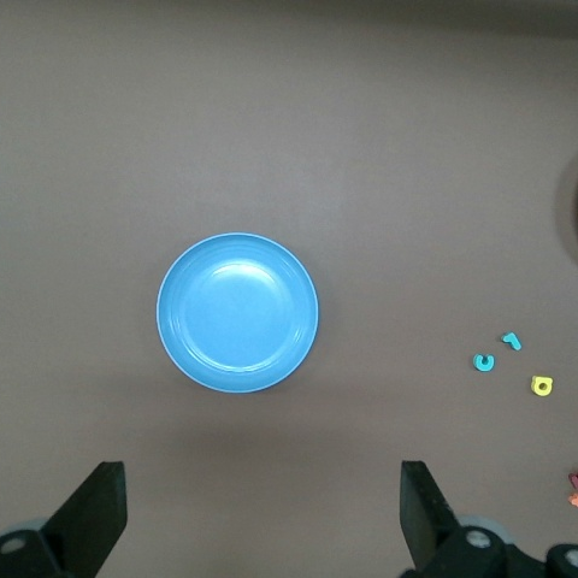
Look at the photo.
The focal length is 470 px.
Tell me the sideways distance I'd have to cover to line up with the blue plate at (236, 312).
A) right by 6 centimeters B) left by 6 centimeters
B
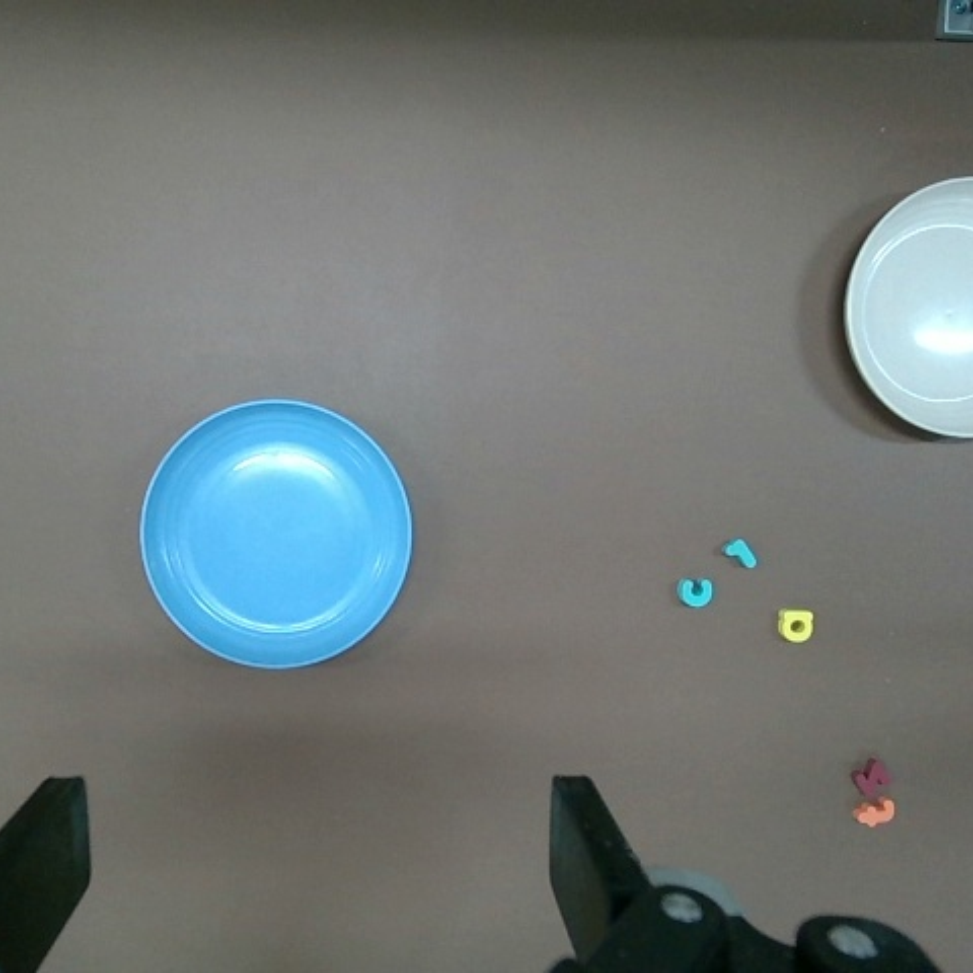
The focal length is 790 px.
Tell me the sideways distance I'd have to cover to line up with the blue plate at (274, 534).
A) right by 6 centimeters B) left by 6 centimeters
B
